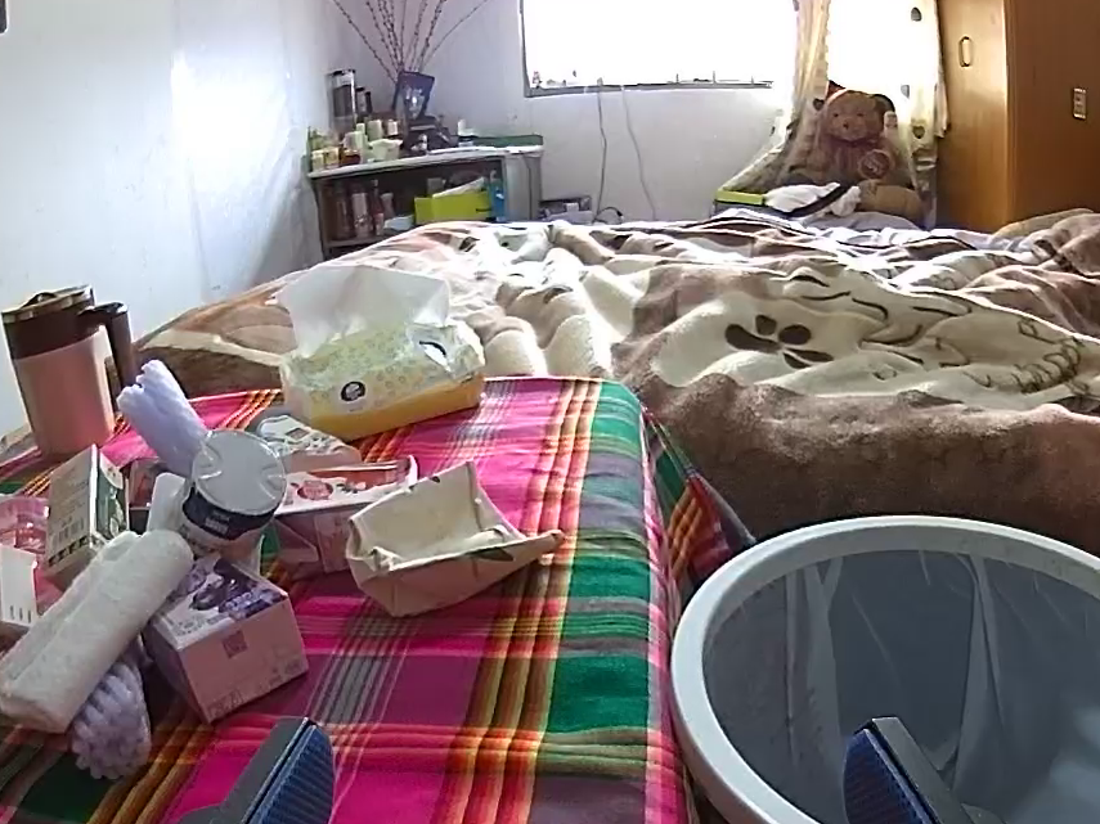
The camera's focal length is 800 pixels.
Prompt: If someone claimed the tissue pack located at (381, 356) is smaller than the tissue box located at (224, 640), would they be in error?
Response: yes

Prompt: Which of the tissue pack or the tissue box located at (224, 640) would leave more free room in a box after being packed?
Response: the tissue box

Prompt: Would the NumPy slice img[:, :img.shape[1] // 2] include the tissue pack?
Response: yes

